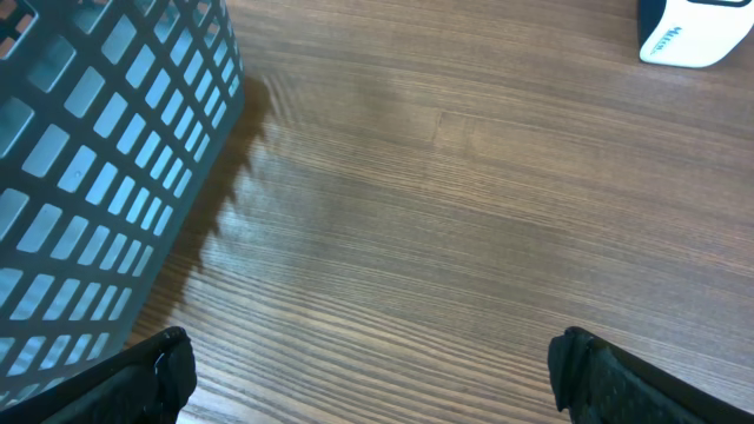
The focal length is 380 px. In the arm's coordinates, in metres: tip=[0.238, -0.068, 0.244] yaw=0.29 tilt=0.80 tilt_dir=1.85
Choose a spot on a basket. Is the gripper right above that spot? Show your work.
Basket: pixel (121, 70)
Going straight down, the gripper lands at: (372, 348)
Gap right in the picture ≈ -0.147 m
Gap up in the picture ≈ 0.150 m
Picture right, in the arm's axes = (cos(yaw), sin(yaw)) = (cos(0.29), sin(0.29)) = (0.958, 0.286)
Picture up, in the arm's axes = (-sin(yaw), cos(yaw)) = (-0.286, 0.958)
Move = gap right × picture right + gap up × picture up = -0.147 × (0.958, 0.286) + 0.150 × (-0.286, 0.958) = (-0.184, 0.102) m
Target = tip + move = (0.238, -0.068) + (-0.184, 0.102) = (0.054, 0.034) m
Length of the move = √((-0.184)² + 0.102²) = 0.210 m
Lined up (within 0.02 m)? 0.210 ≥ 0.02, so no
